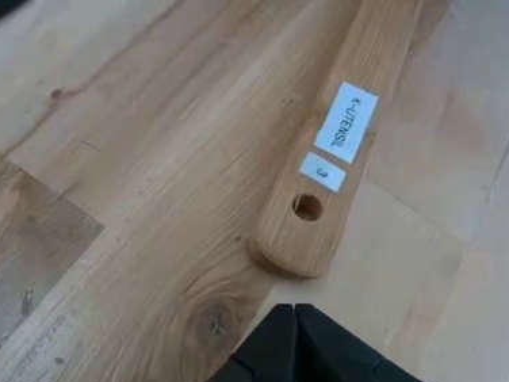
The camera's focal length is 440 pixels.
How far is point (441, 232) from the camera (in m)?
0.134
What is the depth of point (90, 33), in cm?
12.9
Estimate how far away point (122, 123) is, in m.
0.121
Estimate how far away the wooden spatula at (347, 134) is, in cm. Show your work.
Actual size ≈ 2.2 cm
Edge pixels: (308, 118), (371, 145)
Size in the image = √((371 − 308)² + (145 − 118)²) = 69 px
Distance from the camera = focal length × actual size / size in the image = 440 × 2.2 / 69 = 14.0 cm
